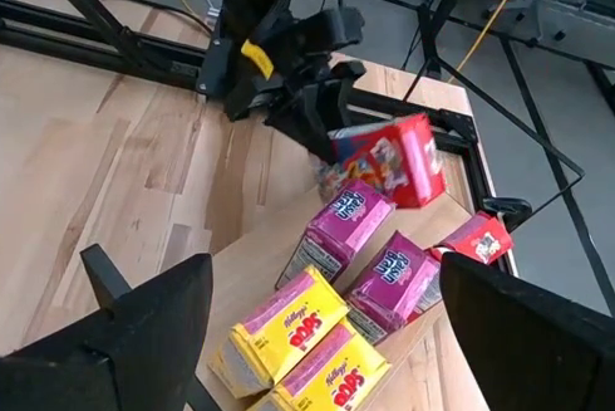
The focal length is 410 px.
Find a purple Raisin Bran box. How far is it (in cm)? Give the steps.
Pixel: (342, 228)
Edges: (309, 225), (352, 259)
Apparent span = √((352 − 309)² + (259 − 225)²) = 55 px
Actual span ≈ 4.0 cm
Depth = focal length × actual span ÷ apparent span = 410 × 4.0 ÷ 55 = 29.8 cm
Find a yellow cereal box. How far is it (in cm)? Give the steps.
Pixel: (283, 329)
Edges: (255, 309), (298, 360)
Apparent span = √((298 − 255)² + (360 − 309)²) = 67 px
Actual span ≈ 3.8 cm
Depth = focal length × actual span ÷ apparent span = 410 × 3.8 ÷ 67 = 23.3 cm
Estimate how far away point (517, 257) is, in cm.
176.5
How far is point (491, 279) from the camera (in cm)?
8.5
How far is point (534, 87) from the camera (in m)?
2.670
